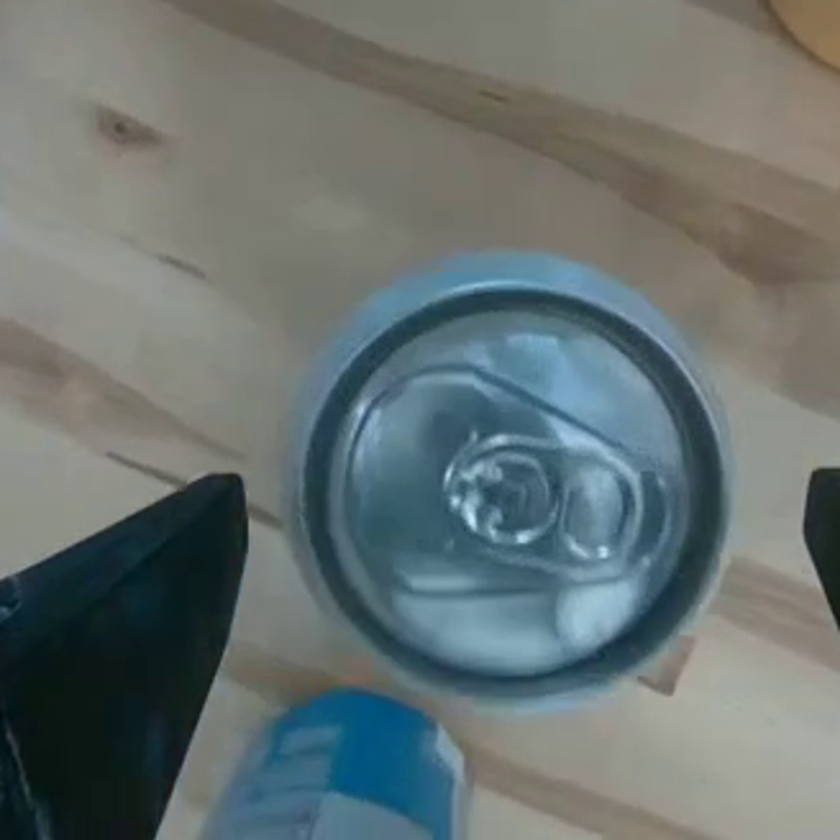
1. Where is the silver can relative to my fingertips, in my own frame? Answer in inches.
left 0.2 in / up 0.3 in / back 0.0 in
